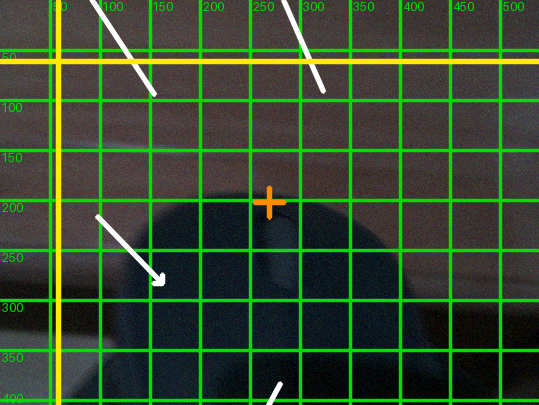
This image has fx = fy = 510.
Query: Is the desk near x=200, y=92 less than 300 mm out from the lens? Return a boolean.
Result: True
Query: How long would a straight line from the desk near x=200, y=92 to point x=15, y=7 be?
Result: 95 mm.
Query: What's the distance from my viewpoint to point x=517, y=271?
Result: 177 mm.
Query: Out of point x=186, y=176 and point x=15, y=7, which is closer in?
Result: Point x=186, y=176.
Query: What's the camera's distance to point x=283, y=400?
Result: 73 mm.
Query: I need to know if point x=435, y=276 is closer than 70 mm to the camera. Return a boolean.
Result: False
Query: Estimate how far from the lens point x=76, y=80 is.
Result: 202 mm.
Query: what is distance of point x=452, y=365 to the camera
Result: 91 mm.
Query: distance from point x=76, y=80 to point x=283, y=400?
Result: 170 mm.
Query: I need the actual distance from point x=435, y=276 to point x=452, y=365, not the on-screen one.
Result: 85 mm.
